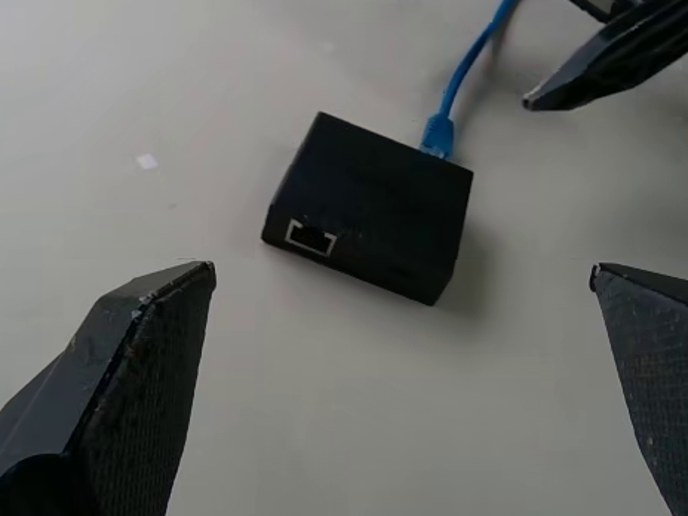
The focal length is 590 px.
**Question:** Depth reading at the box near [372, 208]? Give it in centimetres.
**Answer:** 17.9 cm

**Question:** Checking: how far is the spot at pixel [346, 313] from my camera right now? Give it in centimetres.
**Answer:** 17.4 cm

**Question:** Where along the depth axis is the spot at pixel [193, 309], counting from the camera? Give it in centimetres.
**Answer:** 9.0 cm

**Question:** What distance separates the spot at pixel [159, 160] from the camera? Give it in centimetres.
**Answer:** 18.8 cm

**Question:** which is deeper the spot at pixel [608, 304] or the spot at pixel [669, 40]
**Answer:** the spot at pixel [669, 40]

**Question:** How far back from the lens is the spot at pixel [350, 129]? Give it in centimetres.
**Answer:** 19.4 cm

**Question:** distance camera the spot at pixel [353, 143]
Give it in centimetres.
**Answer:** 19.2 cm

**Question:** what's the real distance the box near [372, 208] to the spot at pixel [193, 309]
Give it in centimetres.
**Answer:** 9.8 cm

